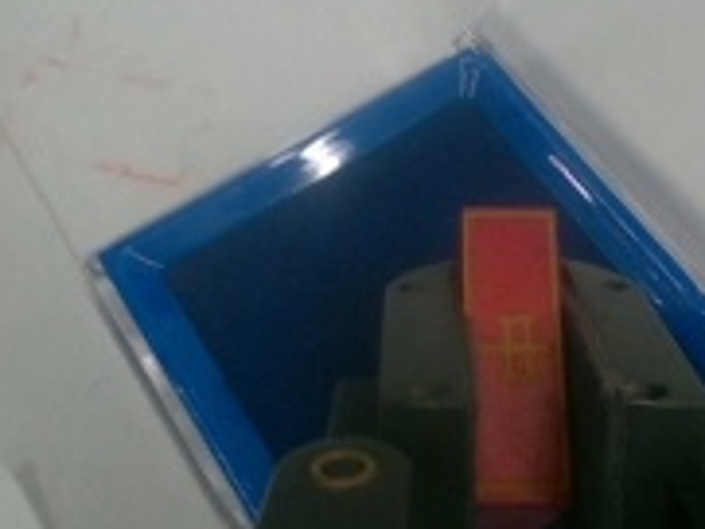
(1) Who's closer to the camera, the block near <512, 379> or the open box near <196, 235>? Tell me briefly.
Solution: the block
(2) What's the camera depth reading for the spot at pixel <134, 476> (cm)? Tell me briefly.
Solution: Its depth is about 15.1 cm.
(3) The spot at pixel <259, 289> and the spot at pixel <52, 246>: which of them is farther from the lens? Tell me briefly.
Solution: The more distant is the spot at pixel <52, 246>.
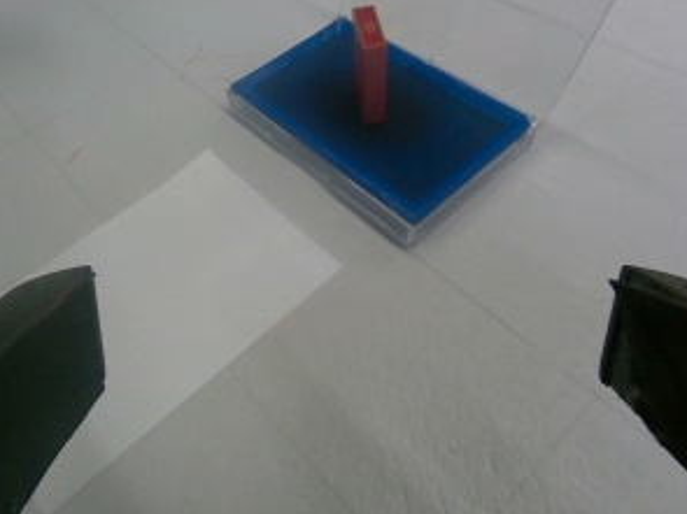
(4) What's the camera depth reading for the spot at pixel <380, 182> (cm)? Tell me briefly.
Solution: Its depth is about 22.9 cm.
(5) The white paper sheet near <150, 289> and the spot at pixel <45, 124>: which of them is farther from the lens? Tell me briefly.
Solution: The more distant is the spot at pixel <45, 124>.
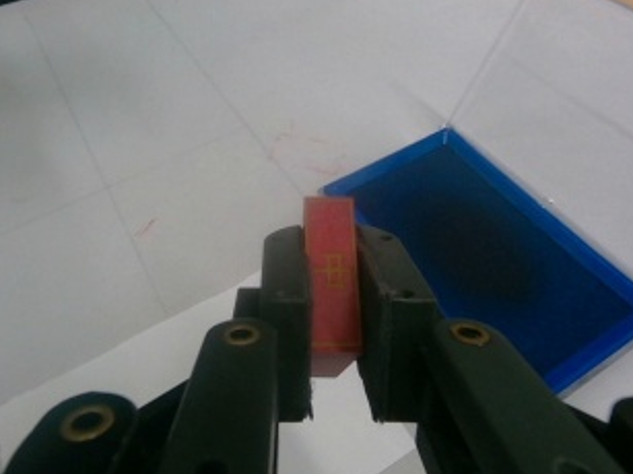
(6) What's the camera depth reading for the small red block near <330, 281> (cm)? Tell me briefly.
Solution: Its depth is about 9.2 cm.
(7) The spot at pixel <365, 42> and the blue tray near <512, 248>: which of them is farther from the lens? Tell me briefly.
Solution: The more distant is the spot at pixel <365, 42>.
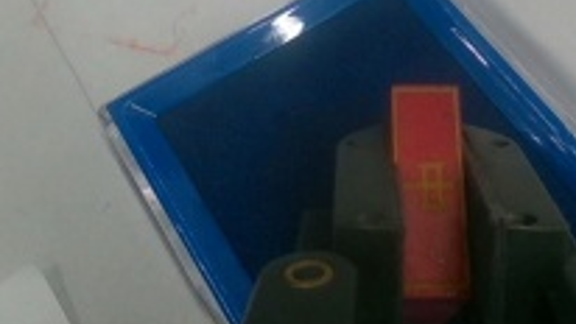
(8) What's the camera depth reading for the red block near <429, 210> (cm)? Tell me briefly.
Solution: Its depth is about 9.0 cm.
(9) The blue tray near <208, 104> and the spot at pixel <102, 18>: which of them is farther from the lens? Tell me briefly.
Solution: The more distant is the spot at pixel <102, 18>.
